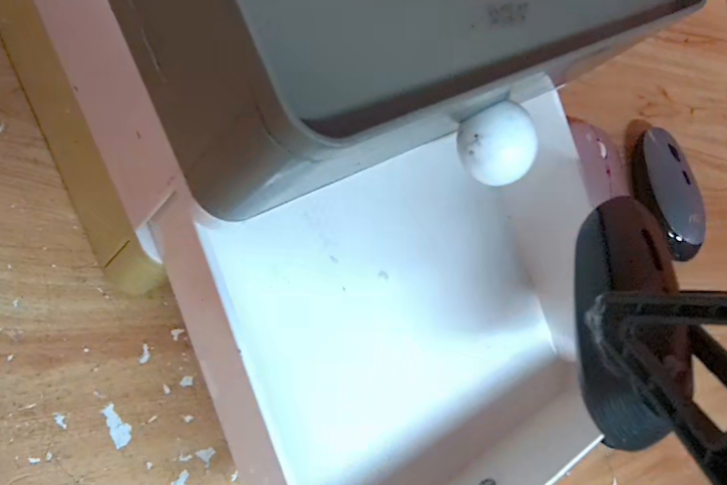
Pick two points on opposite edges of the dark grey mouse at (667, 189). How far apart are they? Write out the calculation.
Real size ≈ 9.5 cm
Endpoints: (638, 139), (700, 245)
Apparent size = √((700 − 638)² + (245 − 139)²) = 123 px
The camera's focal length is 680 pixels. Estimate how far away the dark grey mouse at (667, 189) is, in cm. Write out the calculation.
Depth = focal length × real size / apparent size = 680 × 9.5 / 123 = 52.5 cm
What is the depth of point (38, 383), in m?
0.305
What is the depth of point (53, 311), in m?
0.314
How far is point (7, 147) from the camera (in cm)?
31.8
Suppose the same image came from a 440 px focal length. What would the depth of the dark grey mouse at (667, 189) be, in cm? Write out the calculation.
Depth = focal length × real size / apparent size = 440 × 9.5 / 123 = 34.0 cm
